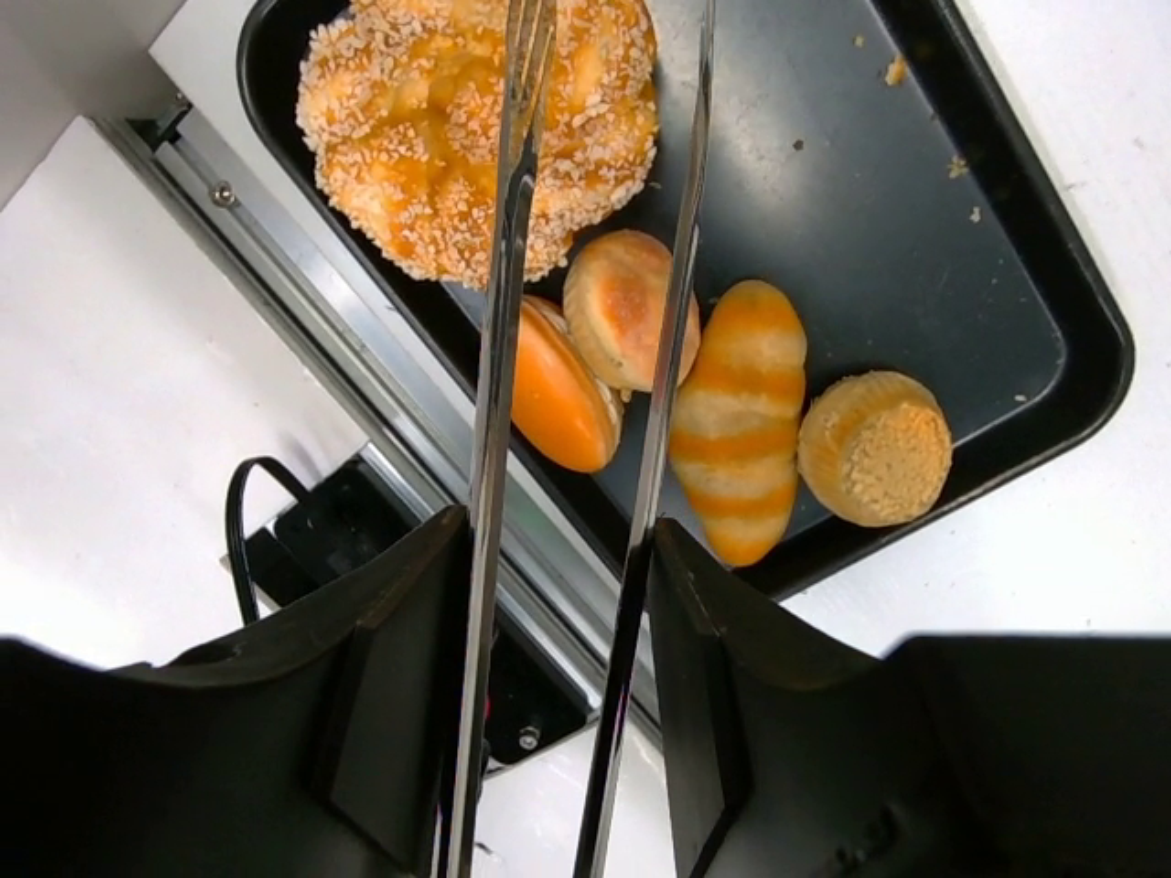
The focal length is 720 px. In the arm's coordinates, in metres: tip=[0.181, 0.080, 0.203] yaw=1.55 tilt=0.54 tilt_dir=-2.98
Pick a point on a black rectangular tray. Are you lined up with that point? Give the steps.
Black rectangular tray: at (941, 275)
Spot straight below the gripper: (611, 366)
Error right in the image ≈ 0.134 m
Error up in the image ≈ 0.032 m
Image right, in the arm's axes = (cos(yaw), sin(yaw)) = (cos(1.55), sin(1.55)) = (0.021, 1.000)
Image up, in the arm's axes = (-sin(yaw), cos(yaw)) = (-1.000, 0.021)
Move = error right × image right + error up × image up = 0.134 × (0.021, 1.000) + 0.032 × (-1.000, 0.021) = (-0.029, 0.135) m
New position = tip + move = (0.181, 0.080) + (-0.029, 0.135) = (0.152, 0.215) m
Length of the move = √((-0.029)² + 0.135²) = 0.138 m
Lined up (within 0.02 m)? 0.138 ≥ 0.02, so no
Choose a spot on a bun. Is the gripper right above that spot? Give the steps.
Bun: at (568, 412)
Spot straight below the gripper: (611, 366)
Error right in the image ≈ -0.019 m
Error up in the image ≈ -0.022 m
Image right, in the arm's axes = (cos(yaw), sin(yaw)) = (cos(1.55), sin(1.55)) = (0.021, 1.000)
Image up, in the arm's axes = (-sin(yaw), cos(yaw)) = (-1.000, 0.021)
Move = error right × image right + error up × image up = -0.019 × (0.021, 1.000) + (-0.022) × (-1.000, 0.021) = (0.022, -0.019) m
New position = tip + move = (0.181, 0.080) + (0.022, -0.019) = (0.203, 0.061) m
Length of the move = √(0.022² + (-0.019)²) = 0.029 m
Lined up (within 0.02 m)? 0.029 ≥ 0.02, so no
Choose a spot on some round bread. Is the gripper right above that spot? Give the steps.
Round bread: at (875, 438)
Spot straight below the gripper: (611, 366)
Error right in the image ≈ 0.107 m
Error up in the image ≈ -0.029 m
Image right, in the arm's axes = (cos(yaw), sin(yaw)) = (cos(1.55), sin(1.55)) = (0.021, 1.000)
Image up, in the arm's axes = (-sin(yaw), cos(yaw)) = (-1.000, 0.021)
Move = error right × image right + error up × image up = 0.107 × (0.021, 1.000) + (-0.029) × (-1.000, 0.021) = (0.031, 0.106) m
New position = tip + move = (0.181, 0.080) + (0.031, 0.106) = (0.212, 0.186) m
Length of the move = √(0.031² + 0.106²) = 0.110 m
Lined up (within 0.02 m)? 0.110 ≥ 0.02, so no
